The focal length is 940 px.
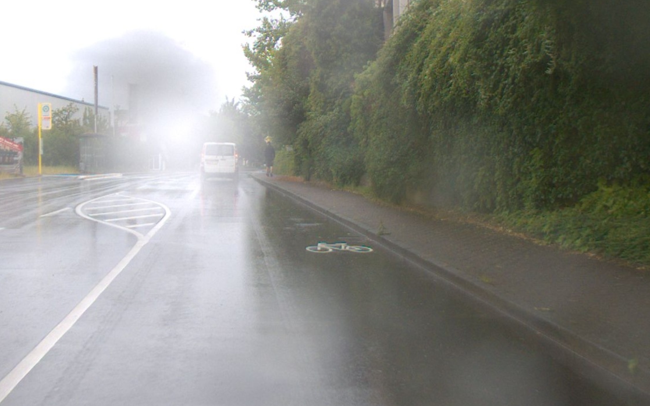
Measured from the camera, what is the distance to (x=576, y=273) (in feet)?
33.7

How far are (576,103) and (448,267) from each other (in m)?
3.59

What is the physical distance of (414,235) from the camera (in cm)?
1455

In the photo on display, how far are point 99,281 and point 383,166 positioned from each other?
12853 mm

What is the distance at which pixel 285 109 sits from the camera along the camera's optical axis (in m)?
38.8

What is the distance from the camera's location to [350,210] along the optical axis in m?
20.0

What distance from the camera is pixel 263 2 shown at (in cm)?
5669

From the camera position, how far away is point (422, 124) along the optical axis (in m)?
20.9

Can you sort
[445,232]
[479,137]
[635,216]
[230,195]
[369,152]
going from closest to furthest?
1. [635,216]
2. [445,232]
3. [479,137]
4. [369,152]
5. [230,195]

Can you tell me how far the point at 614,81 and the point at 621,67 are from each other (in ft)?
0.72

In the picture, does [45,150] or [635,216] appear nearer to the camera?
[635,216]

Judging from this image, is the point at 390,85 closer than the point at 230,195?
Yes

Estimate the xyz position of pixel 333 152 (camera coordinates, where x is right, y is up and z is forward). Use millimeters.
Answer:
(262, 1583, 30785)

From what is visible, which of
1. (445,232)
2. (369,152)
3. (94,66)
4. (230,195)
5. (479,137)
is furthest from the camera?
(94,66)

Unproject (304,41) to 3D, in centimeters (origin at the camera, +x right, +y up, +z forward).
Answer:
(-86, 639, 3864)

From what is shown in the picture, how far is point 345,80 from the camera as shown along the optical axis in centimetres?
3214

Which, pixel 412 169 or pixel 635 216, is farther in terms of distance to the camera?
pixel 412 169

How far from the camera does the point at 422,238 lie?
14063mm

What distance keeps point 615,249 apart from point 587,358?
4514 mm

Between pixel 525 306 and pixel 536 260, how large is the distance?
278 cm

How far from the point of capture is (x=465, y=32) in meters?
15.4

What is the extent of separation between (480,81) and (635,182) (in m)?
2.89

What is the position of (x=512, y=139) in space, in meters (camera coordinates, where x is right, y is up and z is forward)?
(2.98, 0.97, 15.11)
